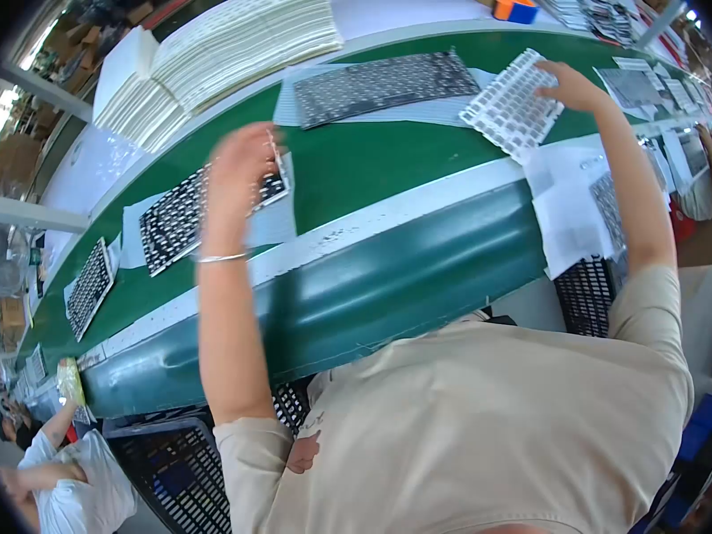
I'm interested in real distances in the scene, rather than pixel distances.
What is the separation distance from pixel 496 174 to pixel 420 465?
1.229ft

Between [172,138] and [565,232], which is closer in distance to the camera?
[565,232]

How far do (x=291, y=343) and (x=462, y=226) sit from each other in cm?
30.5

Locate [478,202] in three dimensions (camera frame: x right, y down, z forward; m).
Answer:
(0.187, -0.099, 0.380)

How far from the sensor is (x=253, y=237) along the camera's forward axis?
15.00 inches

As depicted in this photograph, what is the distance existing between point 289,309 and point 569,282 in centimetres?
109.3

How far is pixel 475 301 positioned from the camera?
13.71 inches

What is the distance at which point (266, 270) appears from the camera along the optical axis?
0.380 meters

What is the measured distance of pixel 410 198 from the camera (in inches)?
14.44

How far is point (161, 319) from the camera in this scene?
1.318ft

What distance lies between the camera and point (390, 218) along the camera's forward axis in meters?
0.367

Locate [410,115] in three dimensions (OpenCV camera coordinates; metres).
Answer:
(0.083, -0.235, 0.369)

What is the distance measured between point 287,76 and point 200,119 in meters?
0.191

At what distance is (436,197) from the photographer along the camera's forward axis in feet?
1.178

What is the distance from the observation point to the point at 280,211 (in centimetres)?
37.9

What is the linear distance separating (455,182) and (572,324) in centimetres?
107.6

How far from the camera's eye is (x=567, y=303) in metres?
0.928

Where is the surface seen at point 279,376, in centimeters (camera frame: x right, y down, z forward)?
(-11.3, 16.0, 36.6)

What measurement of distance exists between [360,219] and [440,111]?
0.218 metres
